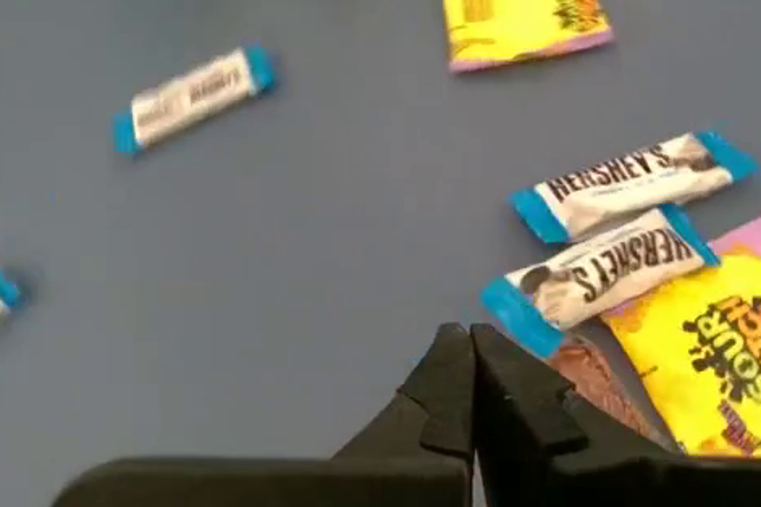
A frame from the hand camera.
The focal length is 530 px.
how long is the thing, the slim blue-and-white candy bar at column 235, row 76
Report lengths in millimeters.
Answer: around 96mm
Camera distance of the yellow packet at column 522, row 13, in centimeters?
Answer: Depth: 25.9cm.
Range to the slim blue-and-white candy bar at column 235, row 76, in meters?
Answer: Close to 0.287m.
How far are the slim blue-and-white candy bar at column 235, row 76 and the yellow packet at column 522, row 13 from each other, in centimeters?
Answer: Around 15.7cm, point to point.
